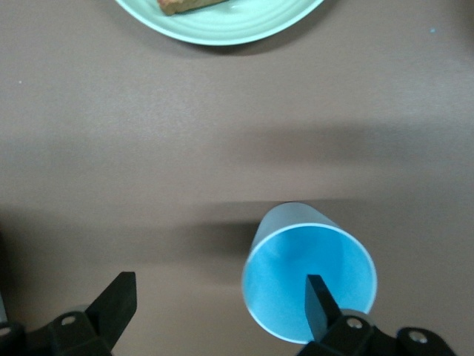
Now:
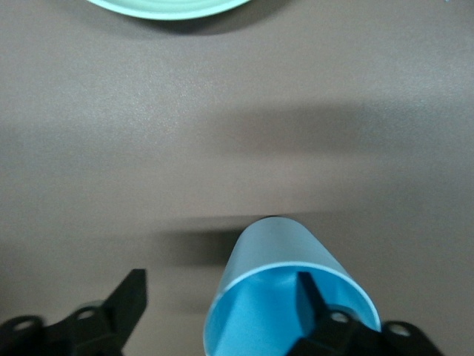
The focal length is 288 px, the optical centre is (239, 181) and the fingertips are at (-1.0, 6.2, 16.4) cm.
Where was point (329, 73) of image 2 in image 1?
[339, 86]
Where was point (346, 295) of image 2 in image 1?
[352, 253]
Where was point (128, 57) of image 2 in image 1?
[179, 71]
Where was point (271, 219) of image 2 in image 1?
[289, 205]
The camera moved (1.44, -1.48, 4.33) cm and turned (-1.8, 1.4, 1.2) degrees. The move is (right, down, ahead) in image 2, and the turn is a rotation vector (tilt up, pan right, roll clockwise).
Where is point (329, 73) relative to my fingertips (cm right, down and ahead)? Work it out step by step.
In image 1: (339, 86)
Lens distortion: small
With the camera's turn undone = (339, 86) rotated by (1.8, -1.4, -1.2) degrees = (330, 75)
Shift in y = 75 - 73 = 2 px, too small to triangulate
Depth by eye ≈ 17.5 cm
Right of the camera = (x - centre x) × depth / focal length = (329 - 239) × 17.5 / 288 = 5.5 cm
Down from the camera = (y - centre y) × depth / focal length = (73 - 181) × 17.5 / 288 = -6.6 cm
Offset = (right, down, depth) - fingertips = (5.5, -6.6, 17.5) - (-1.0, 6.2, 16.4) = (6.5, -12.8, 1.1) cm
Would closing now pinch that exact spot? no
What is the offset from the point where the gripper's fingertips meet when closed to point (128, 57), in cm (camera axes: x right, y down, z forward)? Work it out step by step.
In image 1: (179, 71)
Lens distortion: small
With the camera's turn undone = (179, 71) rotated by (1.8, -1.4, -1.2) degrees = (168, 61)
Shift in x = 168 - 128 = 40 px
Pixels from centre = 168 - 239 = -71 px
Depth = (focal length × move right - pixels from centre × move ahead) / shift = (288 × 1.44 - (-71) × 4.33) / 40 = (414.72 - (-307.43)) / 40 = 722.15 / 40 = 18.1 cm
Right of the camera = (x - centre x) × depth / focal length = (128 - 239) × 18.1 / 288 = -7.0 cm
Down from the camera = (y - centre y) × depth / focal length = (57 - 181) × 18.1 / 288 = -7.8 cm
Offset = (right, down, depth) - fingertips = (-7.0, -7.8, 18.1) - (-1.0, 6.2, 16.4) = (-6.0, -14.0, 1.7) cm
Would closing now pinch that exact spot? no
